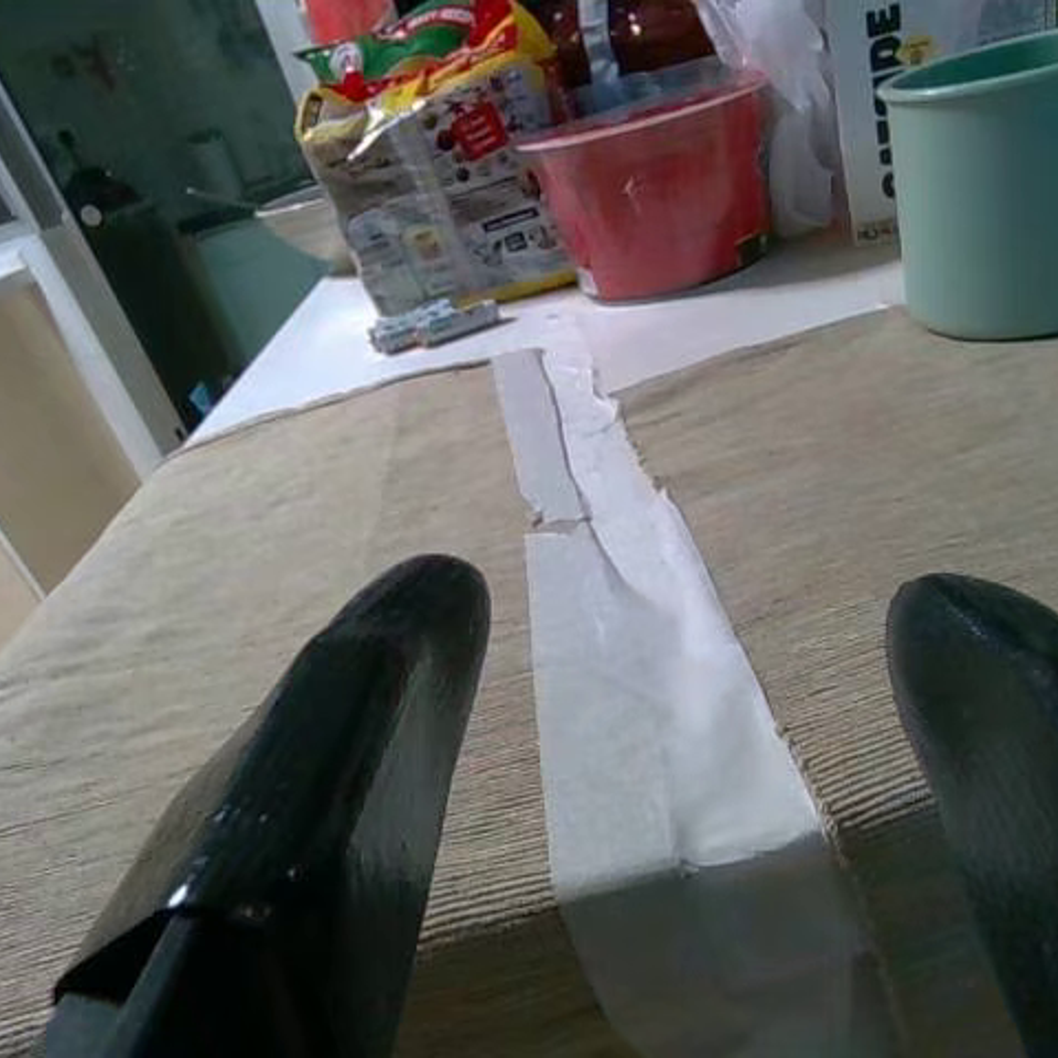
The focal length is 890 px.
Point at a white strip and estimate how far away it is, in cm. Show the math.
Position in the image: (633, 664)
Opposite edges: (540, 768), (757, 682)
Size in the image = √((757 - 540)² + (768 - 682)²) = 233 px
Real size ≈ 4.5 cm
Distance = focal length × real size / size in the image = 890 × 4.5 / 233 = 17.2 cm
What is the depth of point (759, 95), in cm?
39.5
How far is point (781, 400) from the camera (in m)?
0.285
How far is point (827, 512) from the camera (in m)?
0.219
